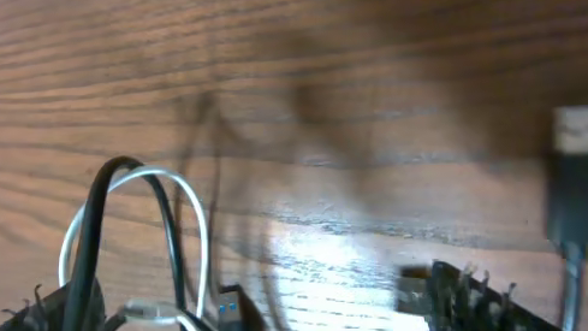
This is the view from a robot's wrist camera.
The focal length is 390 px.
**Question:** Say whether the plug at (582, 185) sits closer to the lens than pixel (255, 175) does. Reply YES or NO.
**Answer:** YES.

